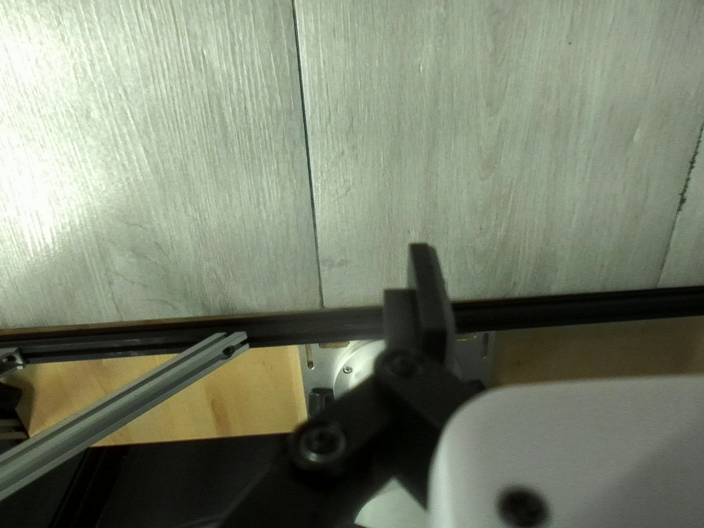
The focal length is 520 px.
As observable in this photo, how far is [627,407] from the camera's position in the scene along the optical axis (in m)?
0.078

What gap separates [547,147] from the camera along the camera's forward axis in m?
0.405

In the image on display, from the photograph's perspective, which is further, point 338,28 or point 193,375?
point 193,375

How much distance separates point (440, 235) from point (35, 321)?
366 mm

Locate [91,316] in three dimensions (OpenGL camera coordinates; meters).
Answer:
(-0.232, -0.046, -0.478)

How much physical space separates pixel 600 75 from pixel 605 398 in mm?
366

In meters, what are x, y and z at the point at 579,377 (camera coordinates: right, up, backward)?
(0.234, -0.117, -0.533)

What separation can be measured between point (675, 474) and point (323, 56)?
351 millimetres

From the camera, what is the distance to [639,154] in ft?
1.341

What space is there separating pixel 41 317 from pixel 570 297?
1.563 ft

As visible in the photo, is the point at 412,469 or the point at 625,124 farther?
the point at 625,124

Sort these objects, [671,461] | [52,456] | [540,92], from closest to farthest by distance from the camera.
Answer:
[671,461]
[52,456]
[540,92]

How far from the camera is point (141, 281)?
46.1 centimetres

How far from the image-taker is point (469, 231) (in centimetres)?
44.2

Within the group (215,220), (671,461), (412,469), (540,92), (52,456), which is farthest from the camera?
(215,220)

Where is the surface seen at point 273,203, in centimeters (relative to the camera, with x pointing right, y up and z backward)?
(-6.3, 4.9, -42.6)

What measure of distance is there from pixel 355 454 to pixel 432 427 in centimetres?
1.5

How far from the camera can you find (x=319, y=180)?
0.416 metres

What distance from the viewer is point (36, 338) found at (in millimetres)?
481

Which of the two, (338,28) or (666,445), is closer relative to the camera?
(666,445)

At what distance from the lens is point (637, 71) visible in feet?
1.232

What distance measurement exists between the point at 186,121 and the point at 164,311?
17.7cm

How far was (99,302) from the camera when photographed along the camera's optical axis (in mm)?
471
